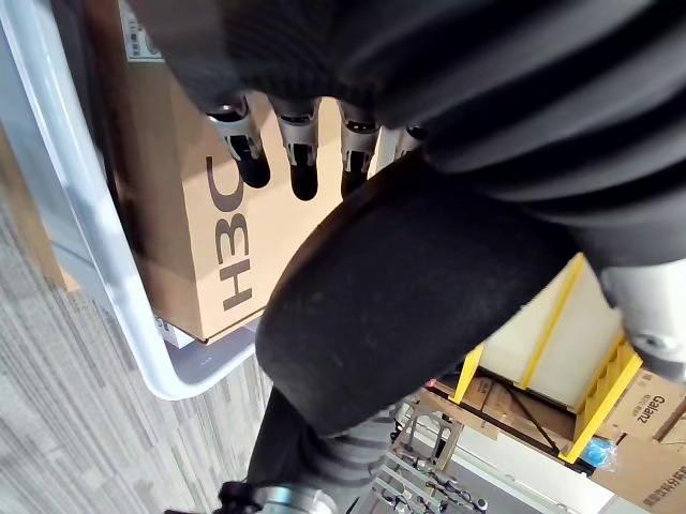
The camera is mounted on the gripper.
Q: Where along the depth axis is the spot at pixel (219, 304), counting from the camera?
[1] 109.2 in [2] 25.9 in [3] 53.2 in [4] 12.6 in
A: 4
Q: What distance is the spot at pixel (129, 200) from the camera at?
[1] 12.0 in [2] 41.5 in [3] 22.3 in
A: 1
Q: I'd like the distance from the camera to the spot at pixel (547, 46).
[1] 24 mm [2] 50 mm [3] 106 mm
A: 2
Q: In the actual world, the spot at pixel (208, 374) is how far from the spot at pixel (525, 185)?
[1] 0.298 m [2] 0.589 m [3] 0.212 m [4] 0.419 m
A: 4
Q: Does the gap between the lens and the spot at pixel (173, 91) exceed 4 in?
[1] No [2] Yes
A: 2
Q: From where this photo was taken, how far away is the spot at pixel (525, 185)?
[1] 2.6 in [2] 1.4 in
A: 1
